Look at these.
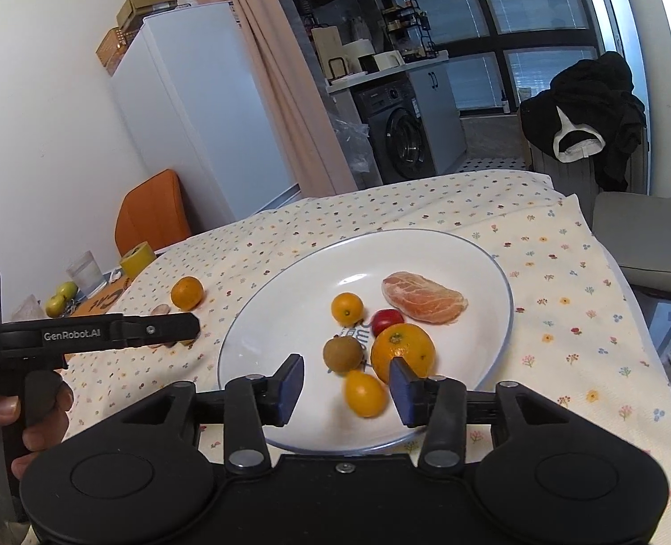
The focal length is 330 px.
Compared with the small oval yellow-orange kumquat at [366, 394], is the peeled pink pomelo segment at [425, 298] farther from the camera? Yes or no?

Yes

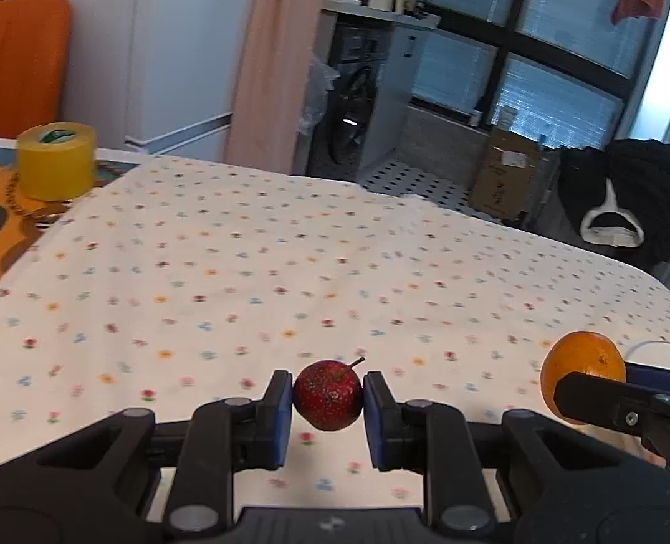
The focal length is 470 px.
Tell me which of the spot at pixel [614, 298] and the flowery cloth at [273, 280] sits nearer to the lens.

The flowery cloth at [273, 280]

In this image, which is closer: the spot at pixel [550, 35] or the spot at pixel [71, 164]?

The spot at pixel [71, 164]

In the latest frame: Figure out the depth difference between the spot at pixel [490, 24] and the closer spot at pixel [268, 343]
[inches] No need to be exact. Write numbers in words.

Eighty-two inches

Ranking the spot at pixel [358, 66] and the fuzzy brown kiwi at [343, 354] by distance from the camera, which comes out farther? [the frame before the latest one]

The spot at pixel [358, 66]

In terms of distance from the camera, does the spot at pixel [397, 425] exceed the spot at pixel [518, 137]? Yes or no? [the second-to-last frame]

No

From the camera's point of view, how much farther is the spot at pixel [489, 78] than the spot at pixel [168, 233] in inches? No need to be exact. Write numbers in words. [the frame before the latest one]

Thirty-seven inches

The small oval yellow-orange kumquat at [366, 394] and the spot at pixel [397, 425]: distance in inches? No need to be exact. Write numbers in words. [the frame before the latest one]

One inch

